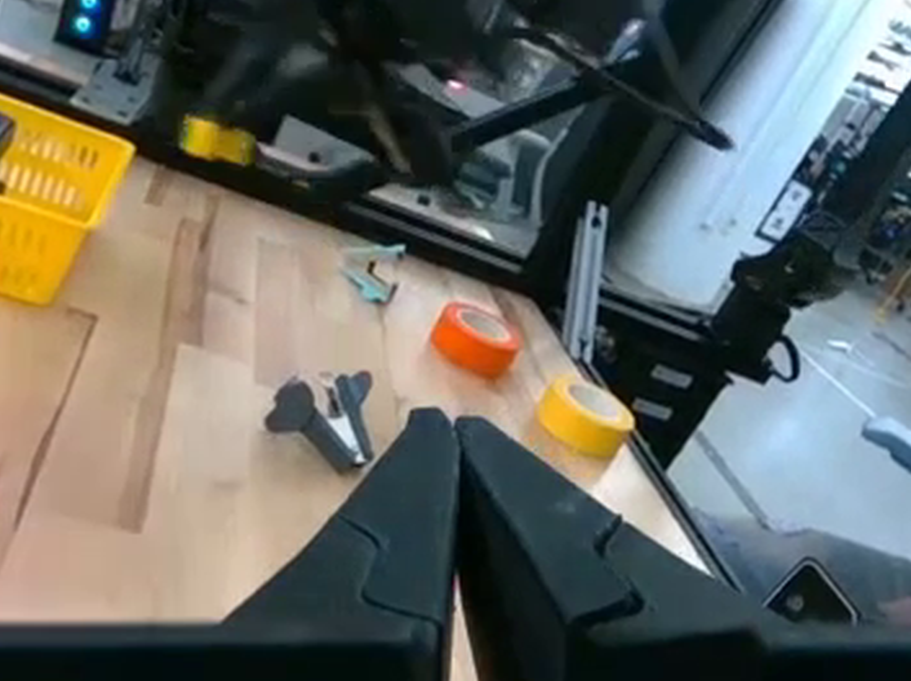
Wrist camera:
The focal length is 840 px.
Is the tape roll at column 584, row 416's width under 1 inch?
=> No.
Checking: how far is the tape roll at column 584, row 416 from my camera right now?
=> About 557 millimetres.
